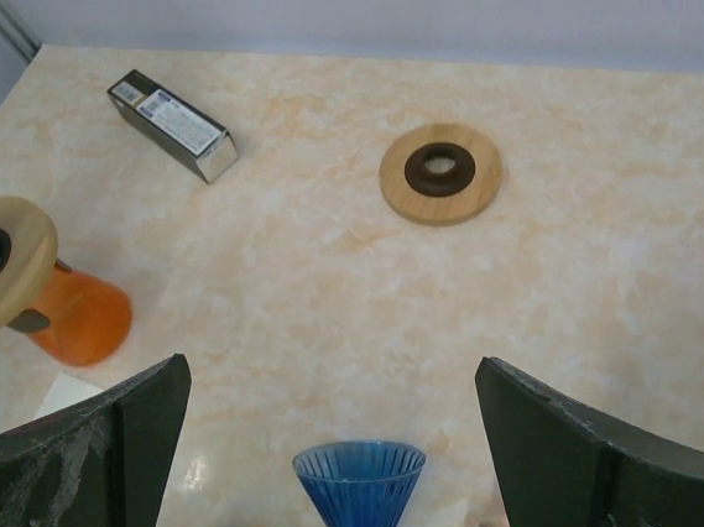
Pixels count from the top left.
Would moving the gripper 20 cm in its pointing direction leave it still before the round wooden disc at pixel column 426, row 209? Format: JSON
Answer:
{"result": true}
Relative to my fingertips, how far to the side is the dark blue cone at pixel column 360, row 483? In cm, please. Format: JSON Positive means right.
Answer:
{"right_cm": 1.4}
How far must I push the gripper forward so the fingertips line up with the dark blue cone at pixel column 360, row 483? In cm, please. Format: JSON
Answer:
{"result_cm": 2.8}
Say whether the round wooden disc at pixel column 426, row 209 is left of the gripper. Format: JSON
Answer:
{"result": false}
